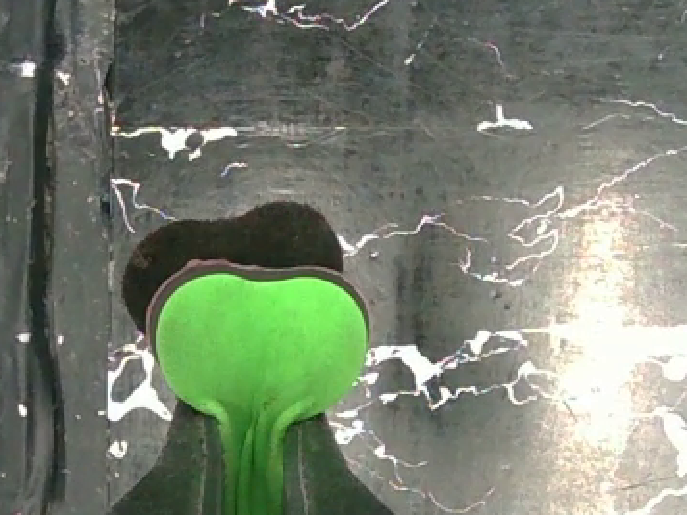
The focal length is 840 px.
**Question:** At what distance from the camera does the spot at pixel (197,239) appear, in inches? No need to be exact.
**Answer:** Approximately 5 in

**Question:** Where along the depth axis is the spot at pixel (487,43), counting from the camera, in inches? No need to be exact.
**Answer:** Approximately 11 in

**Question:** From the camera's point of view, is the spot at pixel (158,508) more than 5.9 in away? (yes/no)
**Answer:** No

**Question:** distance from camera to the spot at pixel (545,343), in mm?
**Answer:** Approximately 267 mm

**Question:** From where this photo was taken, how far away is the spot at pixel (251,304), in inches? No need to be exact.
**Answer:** Approximately 5 in

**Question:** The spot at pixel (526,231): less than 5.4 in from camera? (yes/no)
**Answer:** No

